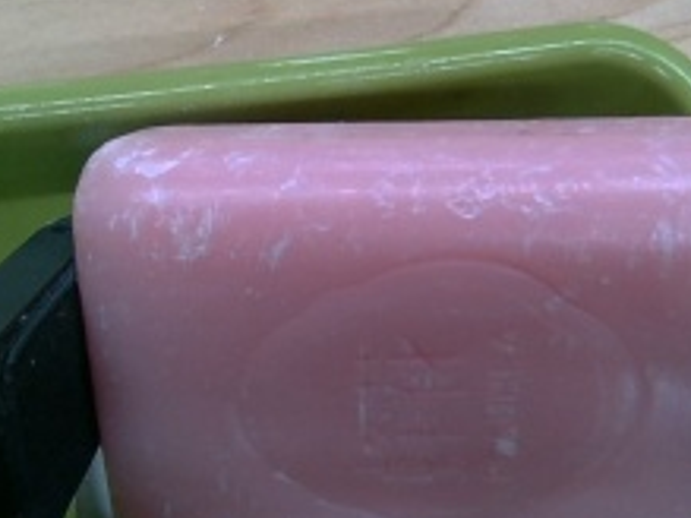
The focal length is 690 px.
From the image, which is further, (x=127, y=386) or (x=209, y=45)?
(x=209, y=45)

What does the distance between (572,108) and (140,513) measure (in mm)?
75

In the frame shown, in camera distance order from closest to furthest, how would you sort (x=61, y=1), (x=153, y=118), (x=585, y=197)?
(x=585, y=197) < (x=153, y=118) < (x=61, y=1)

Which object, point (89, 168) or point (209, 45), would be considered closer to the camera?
point (89, 168)

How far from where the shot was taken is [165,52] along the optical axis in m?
0.129

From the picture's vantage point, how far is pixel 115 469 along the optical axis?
0.080 m

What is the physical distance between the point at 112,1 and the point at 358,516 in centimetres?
10.5

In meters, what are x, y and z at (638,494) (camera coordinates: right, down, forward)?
(0.033, 0.026, 0.077)

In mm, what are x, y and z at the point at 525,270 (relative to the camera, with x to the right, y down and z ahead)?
(18, 1, 68)

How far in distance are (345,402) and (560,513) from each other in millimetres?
28

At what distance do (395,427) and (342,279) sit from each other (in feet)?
0.059

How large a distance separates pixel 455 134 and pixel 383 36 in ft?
0.224

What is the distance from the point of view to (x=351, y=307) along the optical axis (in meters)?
0.070

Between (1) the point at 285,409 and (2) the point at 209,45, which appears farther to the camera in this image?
(2) the point at 209,45

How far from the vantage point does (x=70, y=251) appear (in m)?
0.082

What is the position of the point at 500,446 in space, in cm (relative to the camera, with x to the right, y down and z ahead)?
(1.7, 2.0, 7.5)

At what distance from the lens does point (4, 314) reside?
7.0 cm

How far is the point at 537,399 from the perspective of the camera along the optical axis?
0.073 meters

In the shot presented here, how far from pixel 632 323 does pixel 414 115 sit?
4.2cm

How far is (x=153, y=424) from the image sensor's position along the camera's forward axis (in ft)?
0.250

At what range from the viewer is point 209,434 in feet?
0.248

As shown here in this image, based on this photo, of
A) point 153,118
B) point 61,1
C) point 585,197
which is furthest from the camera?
point 61,1

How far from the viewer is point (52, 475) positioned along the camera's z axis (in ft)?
0.242
